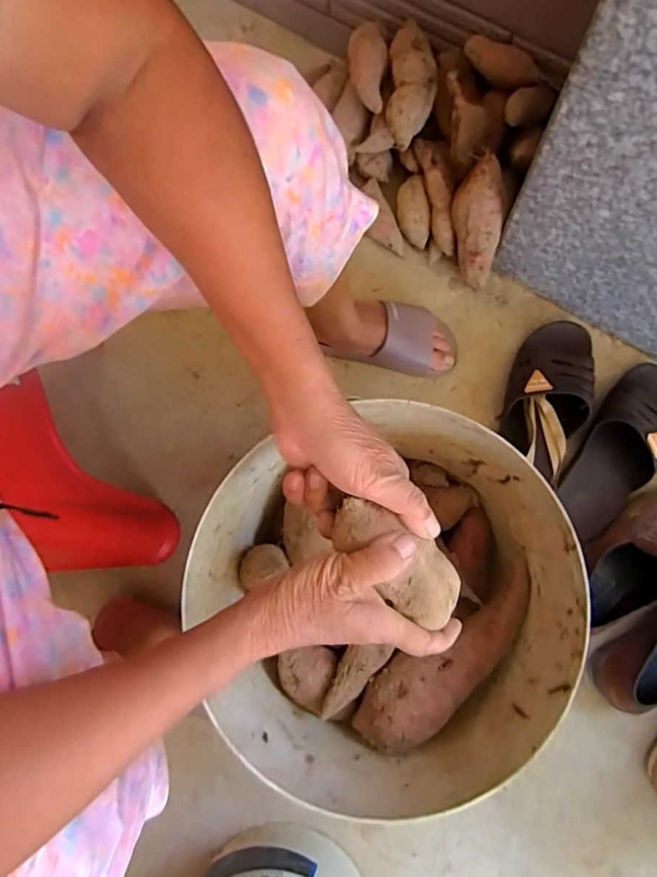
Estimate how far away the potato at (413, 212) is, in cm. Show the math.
Opposite edges: (405, 180), (422, 250)
Physical span ≈ 10.7 cm
Span in the image = √((422 - 405)² + (250 - 180)²) = 72 px
Focal length ≈ 510 px
Distance from the camera = focal length · physical span / span in the image = 510 · 10.7 / 72 = 75.8 cm
